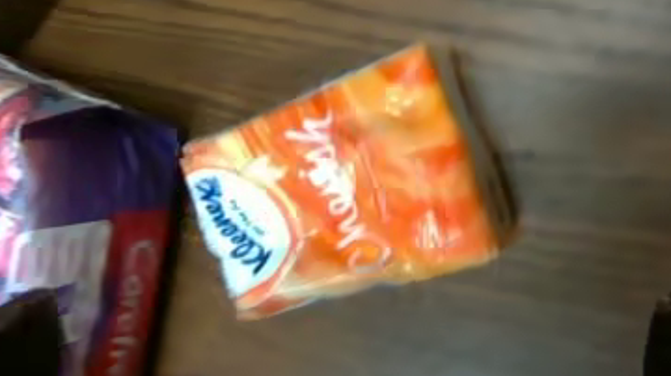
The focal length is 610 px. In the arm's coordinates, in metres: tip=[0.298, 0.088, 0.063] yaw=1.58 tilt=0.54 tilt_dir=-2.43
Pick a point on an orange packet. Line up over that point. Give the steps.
Orange packet: pixel (347, 203)
Going straight down, the gripper lands at: (425, 250)
Gap right in the image ≈ -0.019 m
Gap up in the image ≈ 0.009 m
Image right, in the arm's axes = (cos(yaw), sin(yaw)) = (cos(1.58), sin(1.58)) = (-0.009, 1.000)
Image up, in the arm's axes = (-sin(yaw), cos(yaw)) = (-1.000, -0.009)
Move = gap right × image right + gap up × image up = -0.019 × (-0.009, 1.000) + 0.009 × (-1.000, -0.009) = (-0.009, -0.019) m
New position = tip + move = (0.298, 0.088) + (-0.009, -0.019) = (0.289, 0.069) m
Distance to move = √((-0.009)² + (-0.019)²) = 0.021 m
Lined up before the move (within 0.02 m)? 0.021 ≥ 0.02, so no
